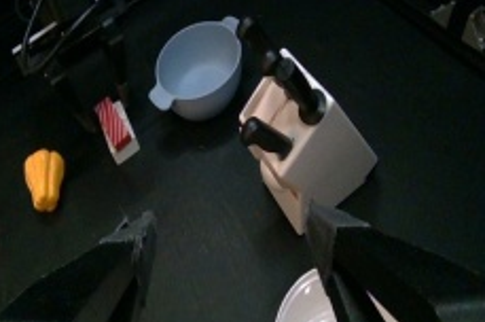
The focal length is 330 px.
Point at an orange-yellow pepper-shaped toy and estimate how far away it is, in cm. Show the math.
Position in the image: (43, 170)
Edges: (26, 180), (60, 180)
Apparent size = 60 − 26 = 34 px
Physical size ≈ 4.3 cm
Distance = focal length × physical size / apparent size = 330 × 4.3 / 34 = 41.7 cm
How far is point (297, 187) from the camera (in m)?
0.291
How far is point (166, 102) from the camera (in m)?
0.425
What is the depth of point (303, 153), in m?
0.268
